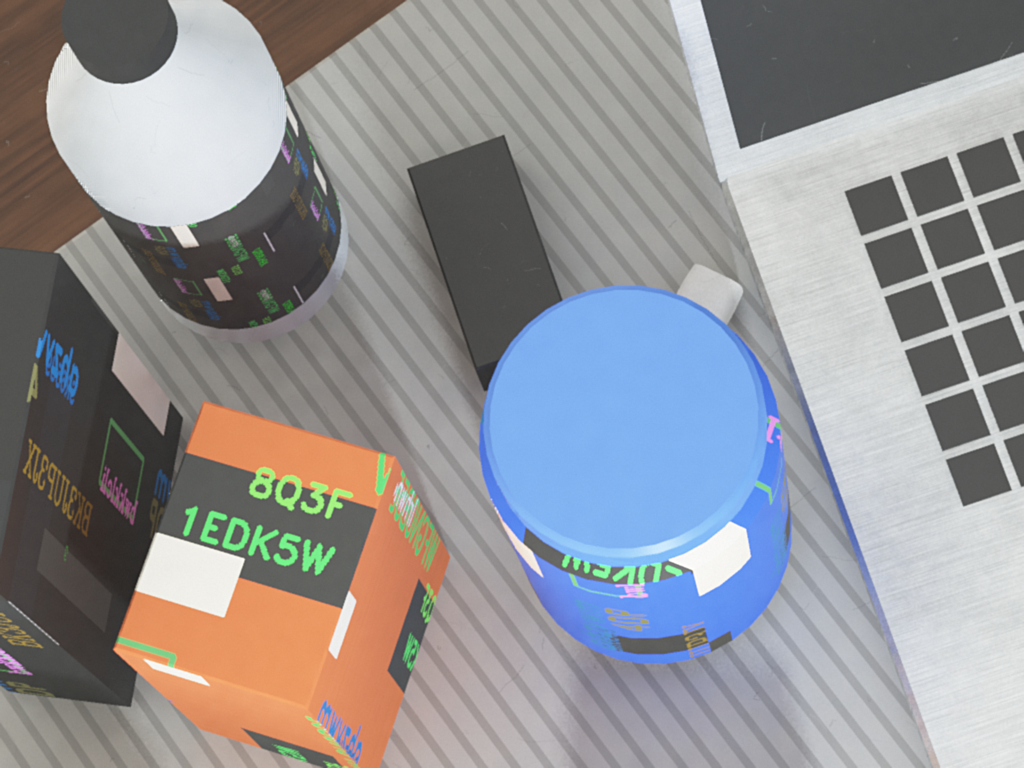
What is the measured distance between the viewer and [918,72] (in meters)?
1.04

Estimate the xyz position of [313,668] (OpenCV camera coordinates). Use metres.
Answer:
(-0.055, 0.079, 0.908)

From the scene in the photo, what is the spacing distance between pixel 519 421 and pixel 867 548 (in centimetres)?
15.6

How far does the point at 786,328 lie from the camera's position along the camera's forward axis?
103.7 cm

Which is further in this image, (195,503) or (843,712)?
(843,712)

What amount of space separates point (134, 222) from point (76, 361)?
0.169ft

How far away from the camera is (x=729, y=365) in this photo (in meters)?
0.91

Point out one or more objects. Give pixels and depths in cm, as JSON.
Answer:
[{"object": "box", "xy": [485, 247], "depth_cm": 104.3}]

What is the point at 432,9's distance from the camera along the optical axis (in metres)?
1.10

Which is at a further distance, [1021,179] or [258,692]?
[1021,179]

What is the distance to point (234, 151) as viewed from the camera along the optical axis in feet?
3.08

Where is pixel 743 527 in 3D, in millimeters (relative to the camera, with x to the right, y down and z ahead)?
(65, 40, 914)

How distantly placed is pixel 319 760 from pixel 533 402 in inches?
6.40

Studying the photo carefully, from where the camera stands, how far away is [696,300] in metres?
1.04

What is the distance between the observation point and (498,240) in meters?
1.04

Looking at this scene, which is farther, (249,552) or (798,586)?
(798,586)

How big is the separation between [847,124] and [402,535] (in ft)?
0.69

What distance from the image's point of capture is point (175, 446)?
41.61 inches
